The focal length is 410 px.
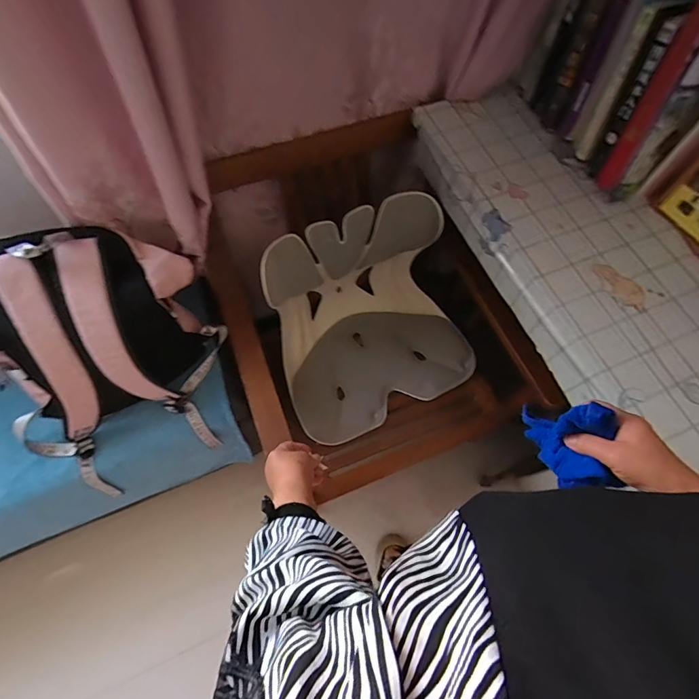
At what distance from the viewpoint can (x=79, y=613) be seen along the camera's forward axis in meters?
1.33

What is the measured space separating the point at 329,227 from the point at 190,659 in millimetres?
1502

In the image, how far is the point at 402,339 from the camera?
43.24 inches

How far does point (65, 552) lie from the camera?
1327 mm

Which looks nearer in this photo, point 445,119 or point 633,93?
point 633,93

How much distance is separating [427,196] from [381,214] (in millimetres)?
116

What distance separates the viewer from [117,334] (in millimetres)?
689

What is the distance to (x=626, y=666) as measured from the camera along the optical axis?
0.467 feet

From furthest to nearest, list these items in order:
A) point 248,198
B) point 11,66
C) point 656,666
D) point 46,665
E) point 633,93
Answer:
1. point 46,665
2. point 248,198
3. point 633,93
4. point 11,66
5. point 656,666

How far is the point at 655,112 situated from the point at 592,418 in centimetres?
57.8

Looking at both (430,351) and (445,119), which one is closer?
(445,119)

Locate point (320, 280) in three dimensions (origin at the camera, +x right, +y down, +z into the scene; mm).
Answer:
(-71, -170, 1018)

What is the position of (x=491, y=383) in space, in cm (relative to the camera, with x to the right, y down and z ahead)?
(36.3, 8.6, 105.3)

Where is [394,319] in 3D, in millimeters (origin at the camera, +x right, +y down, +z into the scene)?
(126, -82, 1149)

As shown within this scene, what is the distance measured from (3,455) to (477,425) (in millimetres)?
1028

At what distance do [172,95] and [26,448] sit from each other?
716 millimetres

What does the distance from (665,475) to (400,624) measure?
326 millimetres

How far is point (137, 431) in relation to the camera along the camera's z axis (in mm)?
847

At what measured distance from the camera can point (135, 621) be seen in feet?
4.52

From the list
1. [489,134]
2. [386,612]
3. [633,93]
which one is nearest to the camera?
[386,612]

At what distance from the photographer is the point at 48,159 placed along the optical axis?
22.01 inches

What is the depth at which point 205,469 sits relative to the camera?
3.578 ft
